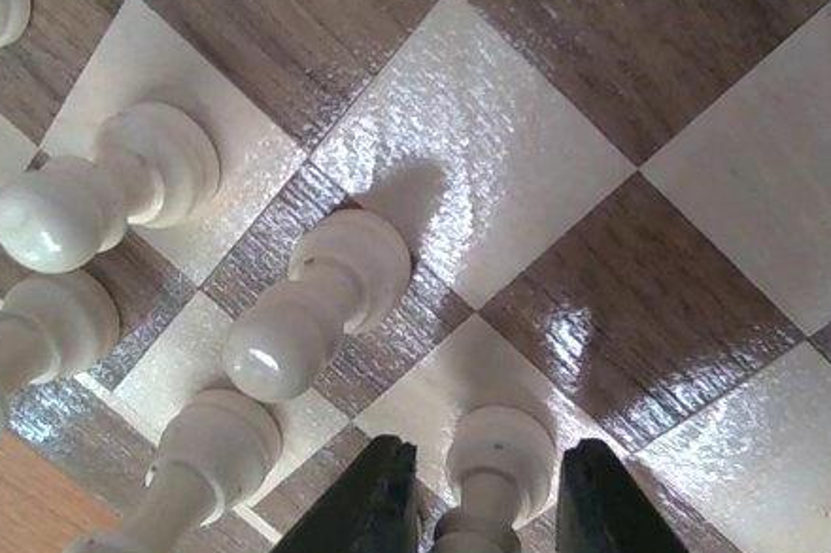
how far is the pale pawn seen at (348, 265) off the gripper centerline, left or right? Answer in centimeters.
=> Left 1.8 centimeters
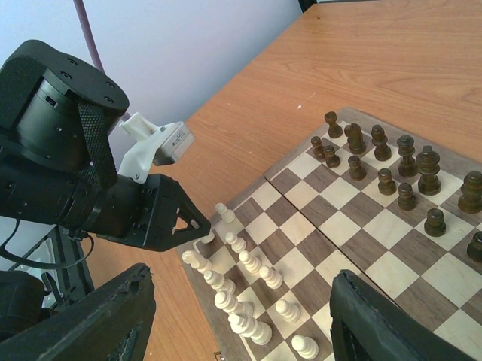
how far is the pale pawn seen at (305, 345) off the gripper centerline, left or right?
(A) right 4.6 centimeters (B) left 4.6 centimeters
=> (A) right 4.6 centimeters
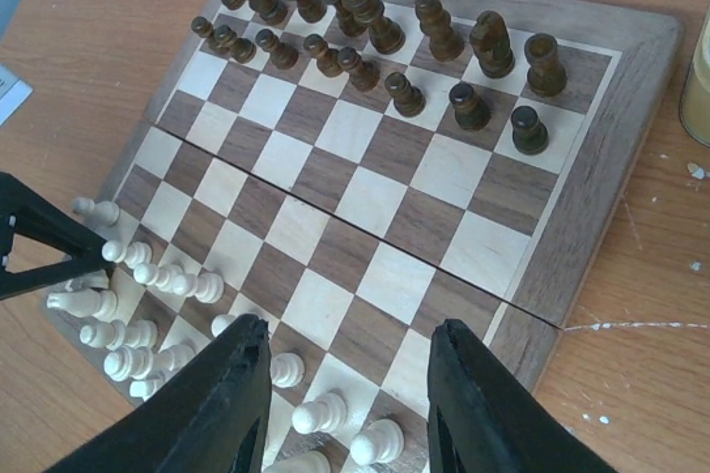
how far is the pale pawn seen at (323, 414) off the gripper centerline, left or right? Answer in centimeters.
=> Left 1.2 centimeters
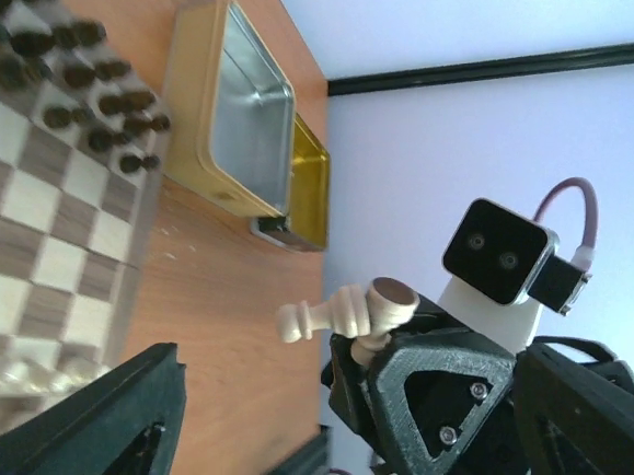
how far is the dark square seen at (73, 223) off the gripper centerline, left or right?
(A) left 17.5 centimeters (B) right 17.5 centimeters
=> (A) left 17.5 centimeters
